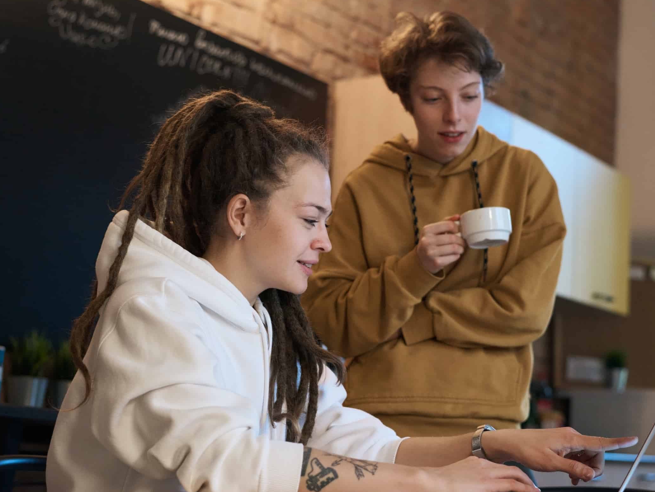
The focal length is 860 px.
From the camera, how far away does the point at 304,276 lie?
140cm

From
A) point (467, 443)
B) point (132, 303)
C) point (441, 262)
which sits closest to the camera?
point (132, 303)

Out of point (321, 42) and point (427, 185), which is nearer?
point (427, 185)

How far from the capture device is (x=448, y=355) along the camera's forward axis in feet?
6.13

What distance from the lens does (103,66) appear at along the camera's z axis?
9.90 ft

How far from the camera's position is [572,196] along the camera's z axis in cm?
461

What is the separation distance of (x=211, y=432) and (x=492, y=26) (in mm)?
4324

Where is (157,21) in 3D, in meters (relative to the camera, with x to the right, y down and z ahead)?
(-0.63, -0.84, 3.21)

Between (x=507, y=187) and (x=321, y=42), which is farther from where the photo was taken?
(x=321, y=42)

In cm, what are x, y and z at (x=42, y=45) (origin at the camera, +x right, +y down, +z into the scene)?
(-94, -66, 283)

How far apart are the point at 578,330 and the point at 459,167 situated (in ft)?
11.7

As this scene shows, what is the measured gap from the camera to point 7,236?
270cm

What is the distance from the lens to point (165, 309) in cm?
114

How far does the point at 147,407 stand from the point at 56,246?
1.93 metres

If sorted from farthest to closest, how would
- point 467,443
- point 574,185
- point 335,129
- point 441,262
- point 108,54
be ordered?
point 574,185, point 335,129, point 108,54, point 441,262, point 467,443

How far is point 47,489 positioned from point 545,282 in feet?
3.74

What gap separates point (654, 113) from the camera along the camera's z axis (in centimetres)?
578

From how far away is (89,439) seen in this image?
1.20m

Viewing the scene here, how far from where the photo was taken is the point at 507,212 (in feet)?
5.73

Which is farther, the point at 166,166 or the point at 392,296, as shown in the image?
the point at 392,296

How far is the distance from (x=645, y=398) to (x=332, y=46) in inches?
95.7

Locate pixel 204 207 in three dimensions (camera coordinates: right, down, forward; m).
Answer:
(-0.20, -0.06, 1.42)

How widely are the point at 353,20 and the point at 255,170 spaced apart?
285 cm
